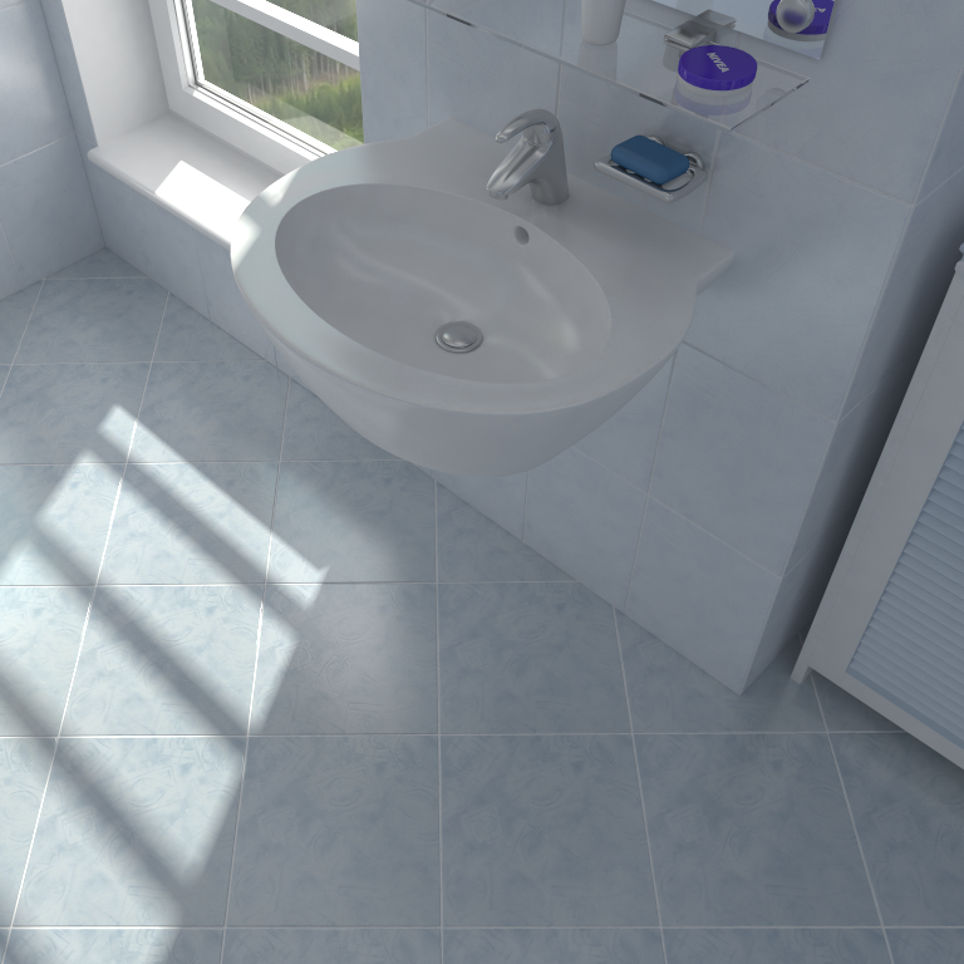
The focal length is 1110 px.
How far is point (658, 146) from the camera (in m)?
1.397
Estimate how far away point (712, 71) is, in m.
1.205
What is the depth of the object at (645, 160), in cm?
139.7
